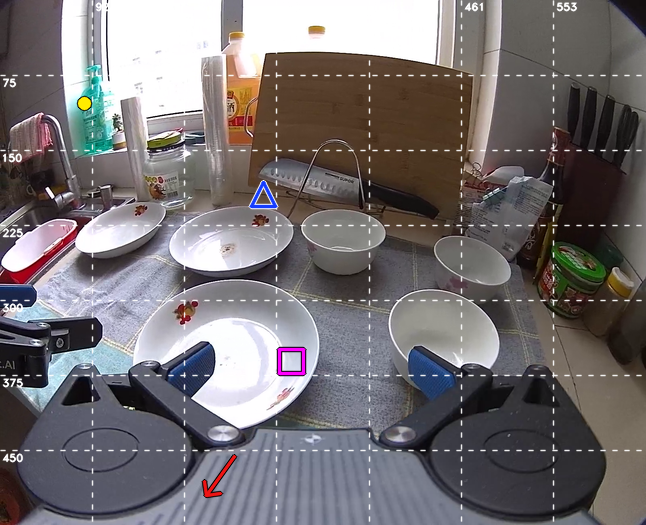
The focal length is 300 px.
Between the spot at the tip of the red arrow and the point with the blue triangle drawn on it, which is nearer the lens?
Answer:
The spot at the tip of the red arrow
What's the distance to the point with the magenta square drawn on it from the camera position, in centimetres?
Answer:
27.7 cm
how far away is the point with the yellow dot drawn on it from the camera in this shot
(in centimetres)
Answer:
58.7 cm
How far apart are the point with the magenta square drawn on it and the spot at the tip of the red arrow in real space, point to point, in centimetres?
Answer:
24.3 cm
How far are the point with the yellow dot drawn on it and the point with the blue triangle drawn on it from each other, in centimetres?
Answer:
67.5 cm
